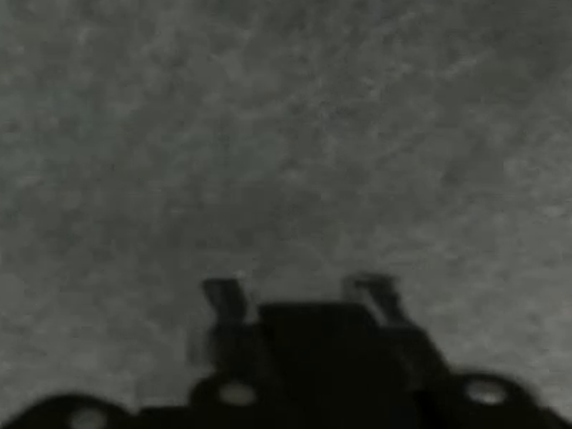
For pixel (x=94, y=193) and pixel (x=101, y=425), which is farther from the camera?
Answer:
pixel (x=94, y=193)
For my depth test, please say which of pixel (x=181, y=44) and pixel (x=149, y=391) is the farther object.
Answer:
pixel (x=149, y=391)
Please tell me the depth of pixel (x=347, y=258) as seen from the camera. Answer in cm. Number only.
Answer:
26.0
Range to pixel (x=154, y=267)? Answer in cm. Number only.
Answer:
25.3
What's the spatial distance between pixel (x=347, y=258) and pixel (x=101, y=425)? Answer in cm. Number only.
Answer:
15.0
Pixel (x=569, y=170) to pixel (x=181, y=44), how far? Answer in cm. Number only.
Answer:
9.6
